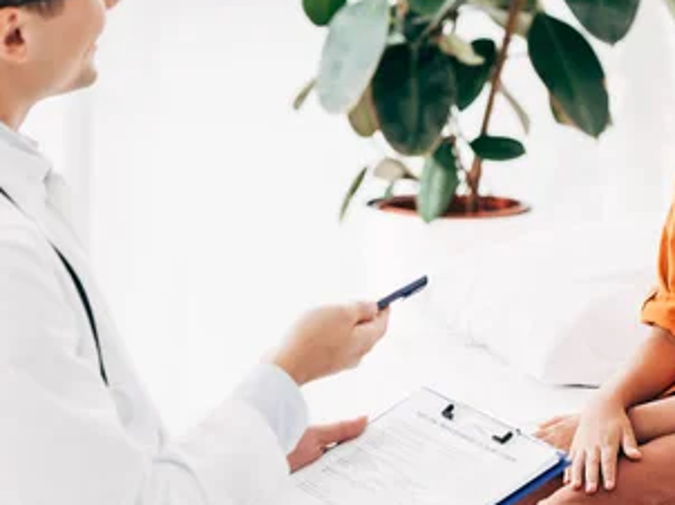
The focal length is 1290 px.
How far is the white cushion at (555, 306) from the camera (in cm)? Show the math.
Edge pixels: (427, 292), (651, 290)
Real span ~ 35.1 cm
Span in the image = sqrt((651 - 427)**2 + (292 - 290)**2) = 224 px
Depth = focal length * real span / span in the image = 1290 * 35.1 / 224 = 202.1 cm
